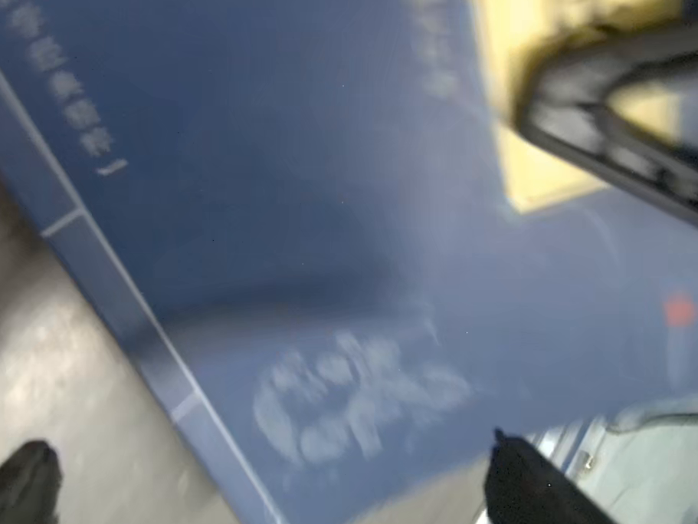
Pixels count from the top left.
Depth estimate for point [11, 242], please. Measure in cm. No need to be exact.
approx. 10 centimetres

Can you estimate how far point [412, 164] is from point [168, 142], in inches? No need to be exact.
approx. 2 inches

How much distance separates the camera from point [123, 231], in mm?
approx. 92 millimetres

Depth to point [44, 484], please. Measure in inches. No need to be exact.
approx. 3 inches

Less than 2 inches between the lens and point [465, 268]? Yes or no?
no

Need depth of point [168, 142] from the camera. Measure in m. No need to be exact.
approx. 0.09 metres

